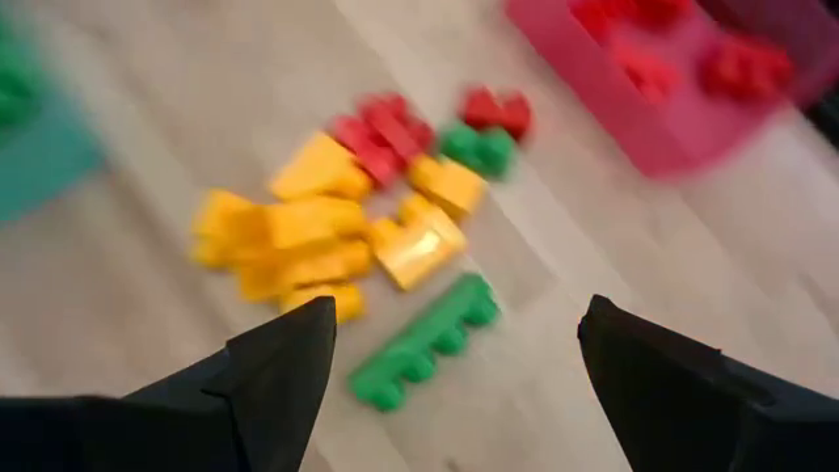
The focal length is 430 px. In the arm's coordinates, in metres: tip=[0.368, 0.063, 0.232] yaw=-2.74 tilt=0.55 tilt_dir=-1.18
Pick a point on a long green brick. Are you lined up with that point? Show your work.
Long green brick: at (420, 344)
Where the gripper would land: (433, 316)
Offset right in the picture ≈ -0.010 m
Offset up in the picture ≈ -0.021 m
Picture right, in the arm's axes = (cos(yaw), sin(yaw)) = (cos(-2.74), sin(-2.74)) = (-0.920, -0.391)
Picture up, in the arm's axes = (-sin(yaw), cos(yaw)) = (0.391, -0.920)
Move = offset right × picture right + offset up × picture up = -0.010 × (-0.920, -0.391) + (-0.021) × (0.391, -0.920) = (0.001, 0.023) m
Target = tip + move = (0.368, 0.063) + (0.001, 0.023) = (0.369, 0.086) m
Distance to move = √(0.001² + 0.023²) = 0.023 m
Lined up (within 0.02 m)? 0.023 ≥ 0.02, so no
